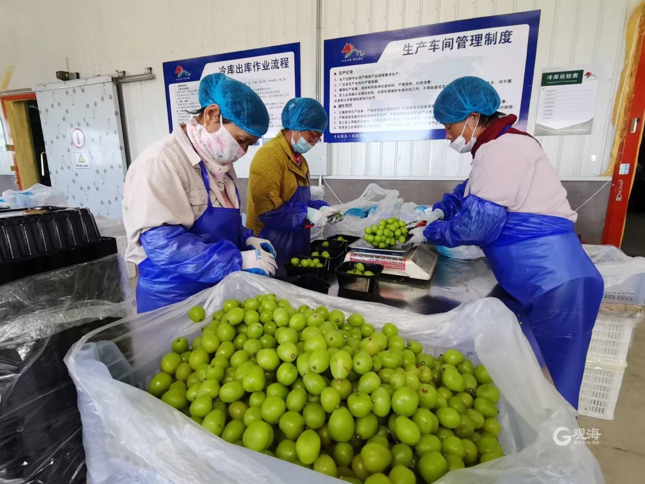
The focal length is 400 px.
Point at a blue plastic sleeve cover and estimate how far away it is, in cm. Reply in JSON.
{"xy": [191, 253], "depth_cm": 121.1}
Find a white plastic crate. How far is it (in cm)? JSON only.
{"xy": [600, 391], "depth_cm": 174.7}
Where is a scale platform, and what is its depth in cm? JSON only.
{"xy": [396, 259], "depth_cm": 149.7}
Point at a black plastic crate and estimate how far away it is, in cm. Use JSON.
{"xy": [309, 283], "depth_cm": 135.1}
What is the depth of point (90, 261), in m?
1.197
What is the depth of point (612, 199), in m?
2.324
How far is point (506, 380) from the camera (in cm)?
86.1
